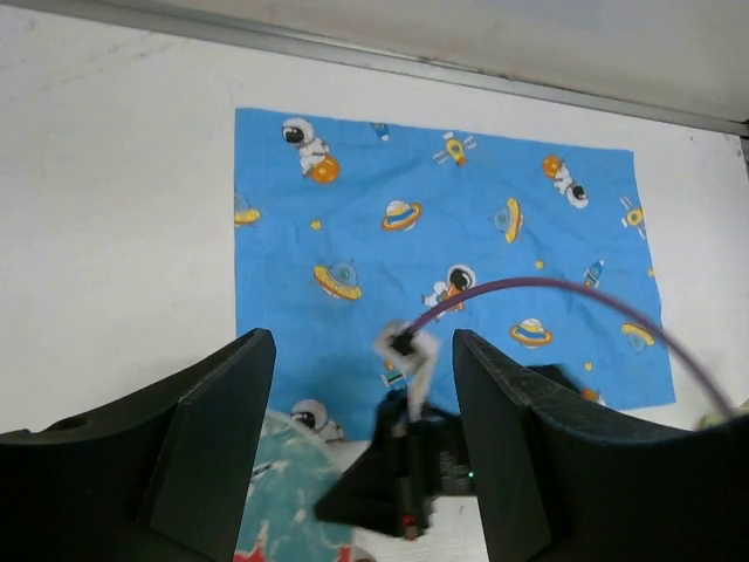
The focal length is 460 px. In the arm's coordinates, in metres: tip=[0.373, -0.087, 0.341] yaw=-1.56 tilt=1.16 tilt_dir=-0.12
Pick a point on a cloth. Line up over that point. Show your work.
Cloth: at (368, 221)
Going straight down, the gripper lands at: (273, 381)
Offset right in the picture ≈ 0.095 m
Offset up in the picture ≈ 0.178 m
Picture right, in the arm's axes = (cos(yaw), sin(yaw)) = (cos(-1.56), sin(-1.56)) = (0.011, -1.000)
Picture up, in the arm's axes = (-sin(yaw), cos(yaw)) = (1.000, 0.011)
Move = offset right × picture right + offset up × picture up = 0.095 × (0.011, -1.000) + 0.178 × (1.000, 0.011) = (0.179, -0.093) m
Goal = tip + move = (0.373, -0.087) + (0.179, -0.093) = (0.552, -0.180) m
Length of the move = √(0.179² + (-0.093)²) = 0.202 m
Lined up to begin with (within 0.02 m)? 0.202 ≥ 0.02, so no
